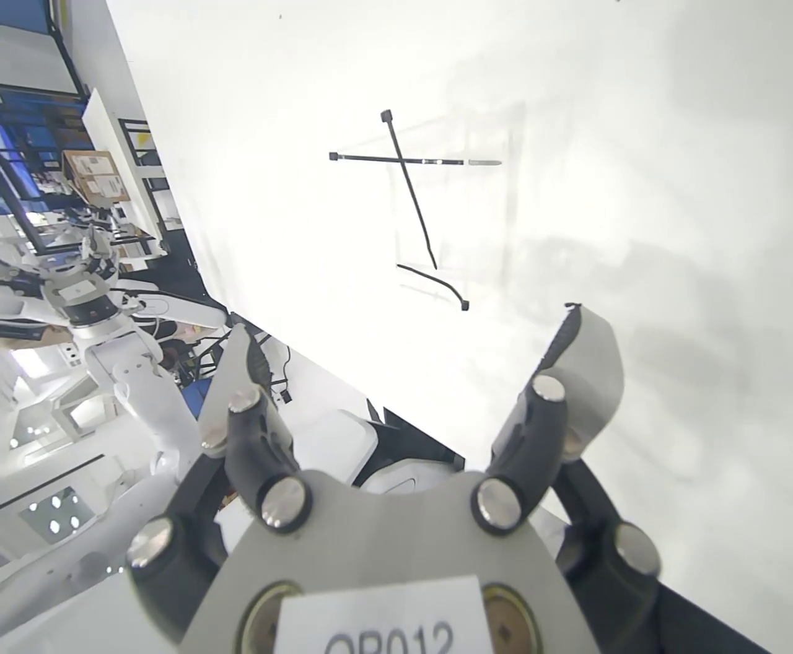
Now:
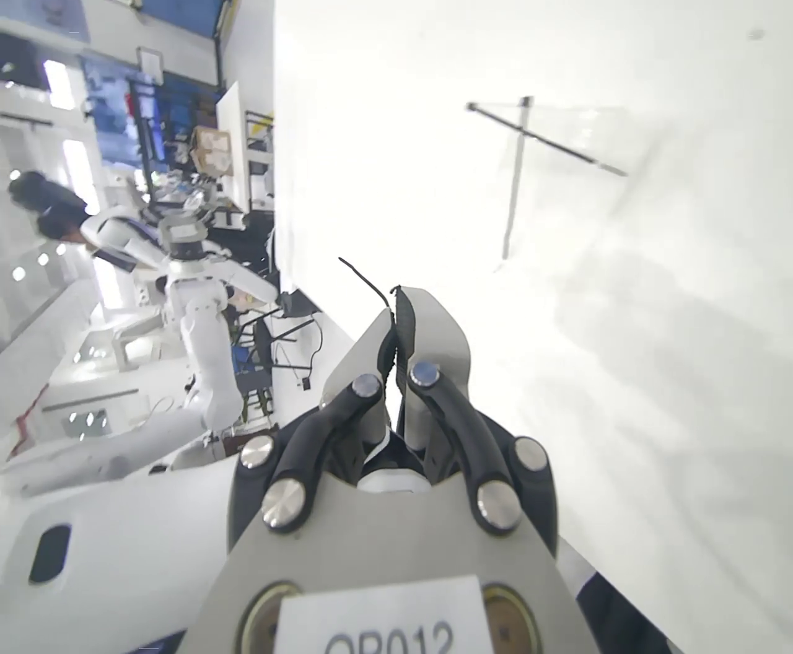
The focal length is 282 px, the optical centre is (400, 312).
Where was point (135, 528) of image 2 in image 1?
[130, 627]
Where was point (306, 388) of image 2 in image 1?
[287, 400]
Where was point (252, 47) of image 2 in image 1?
[106, 40]
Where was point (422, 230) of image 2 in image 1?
[341, 240]
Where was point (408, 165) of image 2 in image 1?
[307, 170]
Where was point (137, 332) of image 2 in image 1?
[79, 395]
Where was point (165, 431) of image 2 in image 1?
[137, 506]
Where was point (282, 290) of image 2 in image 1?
[230, 309]
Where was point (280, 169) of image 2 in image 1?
[175, 188]
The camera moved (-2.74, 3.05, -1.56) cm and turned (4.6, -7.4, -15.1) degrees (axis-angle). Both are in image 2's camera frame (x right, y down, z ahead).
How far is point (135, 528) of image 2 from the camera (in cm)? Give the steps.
In image 1: (130, 627)
Lens distortion: too large to triangulate
Depth by eye ≈ 35.5 cm
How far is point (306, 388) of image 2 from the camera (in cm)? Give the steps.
In image 1: (287, 400)
Lens distortion: small
Without the rotation = (287, 400) rotated by (-4.6, 7.4, 15.1) degrees = (304, 393)
Shift in y = 393 − 388 = 5 px, too small to triangulate
Depth by eye ≈ 312.5 cm
